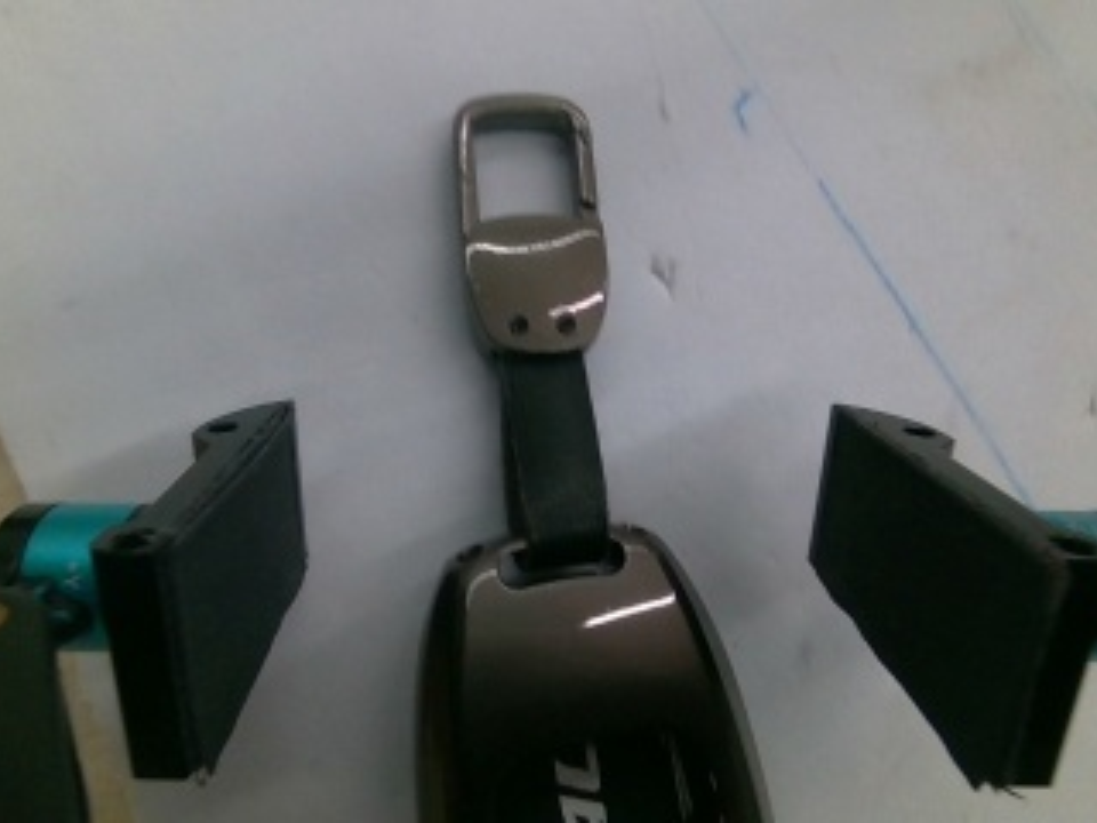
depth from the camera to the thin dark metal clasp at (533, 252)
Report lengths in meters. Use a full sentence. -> In camera coordinates, the thin dark metal clasp at (533, 252) has a depth of 0.107m.
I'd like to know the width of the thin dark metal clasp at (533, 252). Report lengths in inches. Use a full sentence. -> A grasp on the thin dark metal clasp at (533, 252) requires a jaw opening of about 0.8in.
